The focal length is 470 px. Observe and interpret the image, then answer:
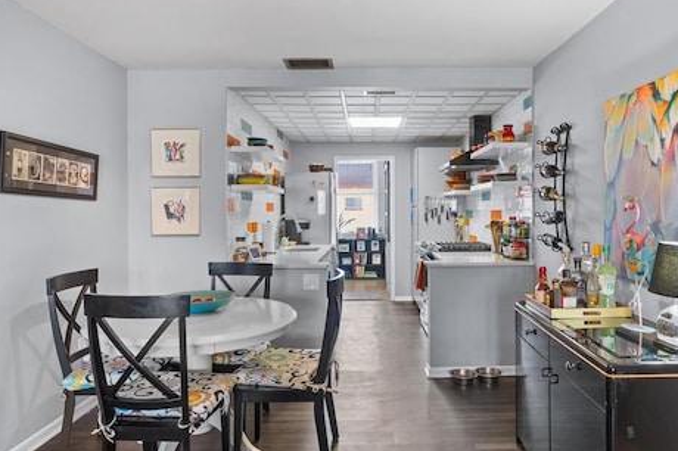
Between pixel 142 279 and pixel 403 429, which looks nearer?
pixel 403 429

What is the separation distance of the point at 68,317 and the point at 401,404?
2.14 meters

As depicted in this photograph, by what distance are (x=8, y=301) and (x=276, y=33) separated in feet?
7.17

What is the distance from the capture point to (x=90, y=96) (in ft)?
11.3

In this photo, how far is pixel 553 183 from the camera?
11.3 feet

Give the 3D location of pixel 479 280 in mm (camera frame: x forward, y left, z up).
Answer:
(3849, -1175, -461)

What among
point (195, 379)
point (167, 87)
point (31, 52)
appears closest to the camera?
point (195, 379)

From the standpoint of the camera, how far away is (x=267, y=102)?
472 cm

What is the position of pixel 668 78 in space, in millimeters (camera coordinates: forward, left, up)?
(1985, -1452, 645)

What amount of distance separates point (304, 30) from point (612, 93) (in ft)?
6.17

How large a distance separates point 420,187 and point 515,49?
11.2ft

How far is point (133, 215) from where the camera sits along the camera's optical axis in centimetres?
394

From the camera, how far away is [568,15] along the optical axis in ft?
8.93

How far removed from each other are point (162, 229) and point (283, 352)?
5.43 ft

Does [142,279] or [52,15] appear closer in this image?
[52,15]

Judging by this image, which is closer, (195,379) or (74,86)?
(195,379)

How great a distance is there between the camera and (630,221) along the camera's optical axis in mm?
2296

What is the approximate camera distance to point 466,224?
19.9 feet

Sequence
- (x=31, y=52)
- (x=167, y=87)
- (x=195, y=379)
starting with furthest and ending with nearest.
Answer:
(x=167, y=87) → (x=31, y=52) → (x=195, y=379)

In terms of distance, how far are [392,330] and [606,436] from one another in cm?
386

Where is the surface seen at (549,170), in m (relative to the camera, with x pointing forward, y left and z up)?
(3.27, -1.50, 0.39)

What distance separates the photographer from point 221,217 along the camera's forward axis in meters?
3.88

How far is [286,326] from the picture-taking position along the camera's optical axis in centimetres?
236
